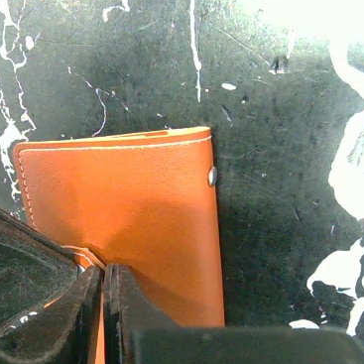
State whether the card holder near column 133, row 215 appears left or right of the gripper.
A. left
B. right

B.

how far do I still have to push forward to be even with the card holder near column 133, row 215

10 millimeters

